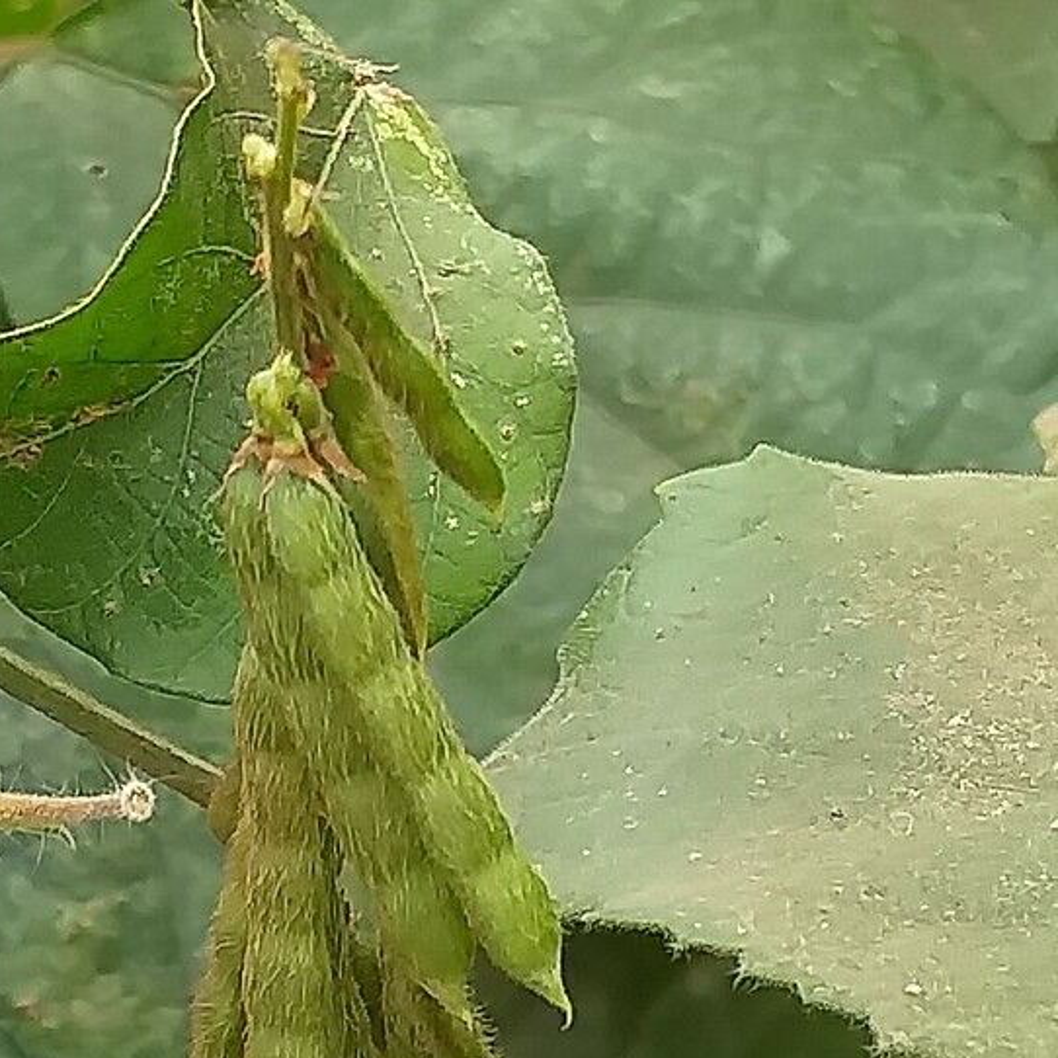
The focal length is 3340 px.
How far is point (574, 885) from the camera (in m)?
0.25
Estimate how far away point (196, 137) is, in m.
0.27
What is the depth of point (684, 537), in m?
0.30
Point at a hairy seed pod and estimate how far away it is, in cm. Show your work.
Pixel: (401, 725)
Opposite edges: (256, 483), (569, 1014)
Apparent size = √((569 - 256)² + (1014 - 483)²) = 616 px
Physical size ≈ 4.1 cm
Distance = focal length · physical size / apparent size = 3340 · 4.1 / 616 = 22.2 cm
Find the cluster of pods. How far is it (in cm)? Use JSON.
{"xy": [354, 869], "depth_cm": 22.8}
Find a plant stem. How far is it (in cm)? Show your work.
Pixel: (282, 198)
Opposite edges: (285, 41), (297, 362)
Apparent size = √((297 - 285)² + (362 - 41)²) = 321 px
Physical size ≈ 2.2 cm
Distance = focal length · physical size / apparent size = 3340 · 2.2 / 321 = 22.9 cm
